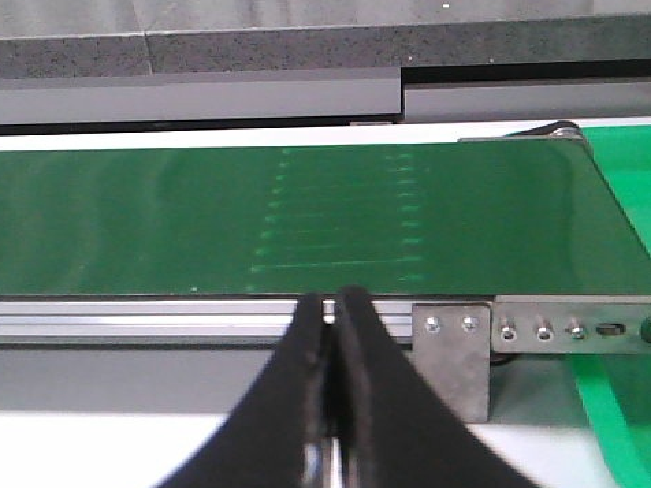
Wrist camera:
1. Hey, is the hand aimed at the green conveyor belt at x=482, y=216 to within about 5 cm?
no
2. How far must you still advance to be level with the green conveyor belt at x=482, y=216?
approximately 21.5 cm
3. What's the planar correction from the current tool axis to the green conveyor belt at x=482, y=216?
right by 7.5 cm, down by 7.7 cm
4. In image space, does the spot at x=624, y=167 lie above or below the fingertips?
above
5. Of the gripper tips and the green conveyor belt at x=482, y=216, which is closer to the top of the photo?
the green conveyor belt at x=482, y=216
